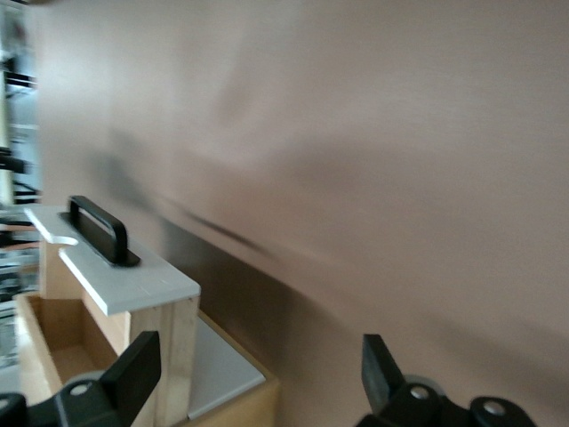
the point at (532, 265) observed depth: 0.221 m.
distant one of the point at (76, 190), the point at (400, 337): The point at (76, 190).
measured depth of the point at (110, 44): 0.709 m.
foreground pick, the point at (270, 362) vs the point at (525, 124): The point at (525, 124).
